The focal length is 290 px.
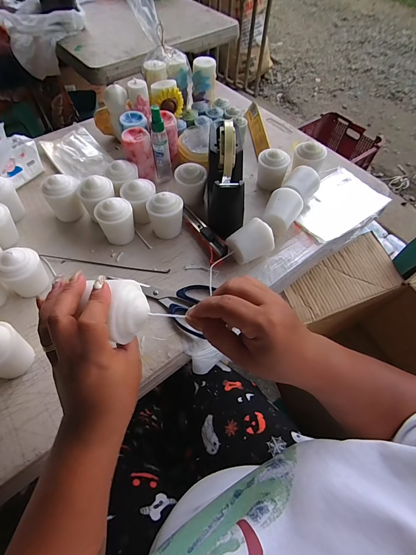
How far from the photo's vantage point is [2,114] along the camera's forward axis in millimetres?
1168

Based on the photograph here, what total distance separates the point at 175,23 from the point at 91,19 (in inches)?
11.45

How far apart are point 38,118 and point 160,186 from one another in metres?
1.038

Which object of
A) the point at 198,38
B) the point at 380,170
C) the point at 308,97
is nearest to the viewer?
the point at 198,38

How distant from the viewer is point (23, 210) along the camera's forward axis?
0.525 metres

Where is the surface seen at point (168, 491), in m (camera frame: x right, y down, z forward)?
(-0.062, 0.333, 0.457)

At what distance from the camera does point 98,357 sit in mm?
226

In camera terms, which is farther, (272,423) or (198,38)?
(198,38)

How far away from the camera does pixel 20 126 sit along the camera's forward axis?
4.016ft

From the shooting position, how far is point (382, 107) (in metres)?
2.220

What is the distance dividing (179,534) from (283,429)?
24.6 cm

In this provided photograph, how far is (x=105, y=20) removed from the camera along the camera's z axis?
3.324 ft

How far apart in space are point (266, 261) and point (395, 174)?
1822 millimetres

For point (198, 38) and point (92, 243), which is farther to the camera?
point (198, 38)

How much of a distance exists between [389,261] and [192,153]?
1.498 feet

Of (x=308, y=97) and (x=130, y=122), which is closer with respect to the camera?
(x=130, y=122)

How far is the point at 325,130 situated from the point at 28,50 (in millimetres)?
1460

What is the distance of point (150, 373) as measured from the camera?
37.8 cm

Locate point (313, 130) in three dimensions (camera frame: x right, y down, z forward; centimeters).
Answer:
(57.7, -80.4, 160.6)

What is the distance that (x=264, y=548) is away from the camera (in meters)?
0.208

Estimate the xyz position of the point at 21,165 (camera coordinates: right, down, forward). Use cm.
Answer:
(-34.9, -21.1, 54.9)

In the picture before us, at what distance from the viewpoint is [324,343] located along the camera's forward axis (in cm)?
27.6

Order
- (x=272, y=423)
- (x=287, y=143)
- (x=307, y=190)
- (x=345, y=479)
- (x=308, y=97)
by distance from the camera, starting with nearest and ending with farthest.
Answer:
(x=345, y=479) → (x=272, y=423) → (x=307, y=190) → (x=287, y=143) → (x=308, y=97)
